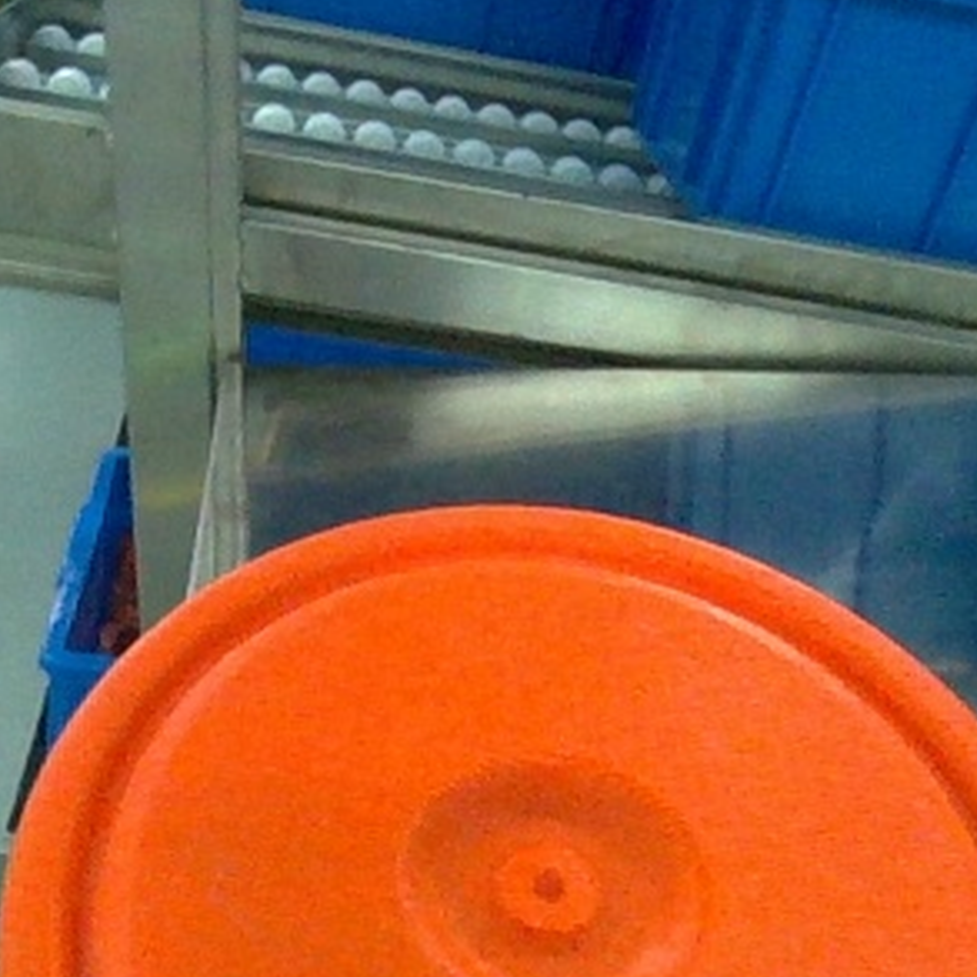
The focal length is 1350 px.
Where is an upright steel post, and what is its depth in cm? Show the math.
Pixel: (175, 118)
Edges: (115, 183), (238, 182)
Apparent size = √((238 − 115)² + (183 − 182)²) = 123 px
True size ≈ 6.3 cm
Distance from the camera = focal length × true size ÷ apparent size = 1350 × 6.3 ÷ 123 = 69.1 cm
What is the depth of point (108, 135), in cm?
72.1
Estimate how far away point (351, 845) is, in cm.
6.4
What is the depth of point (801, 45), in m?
0.755
